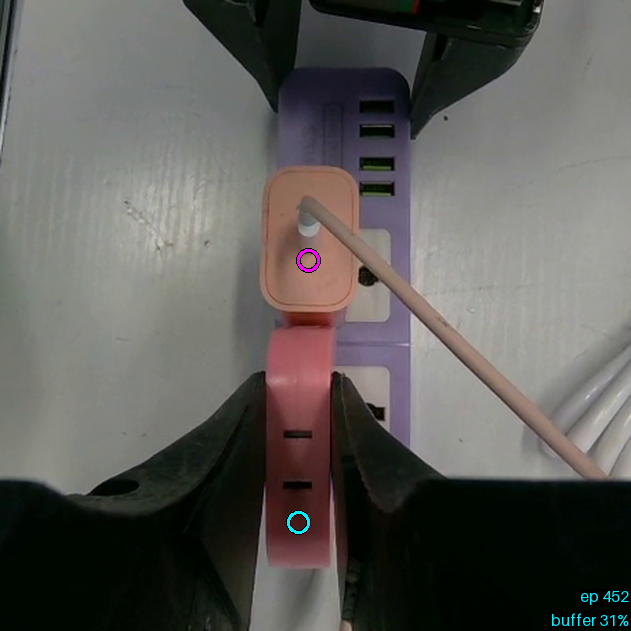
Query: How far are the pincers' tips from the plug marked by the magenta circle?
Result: Around 0.035 meters.
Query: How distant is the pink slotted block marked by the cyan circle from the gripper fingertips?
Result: Around 0.106 meters.
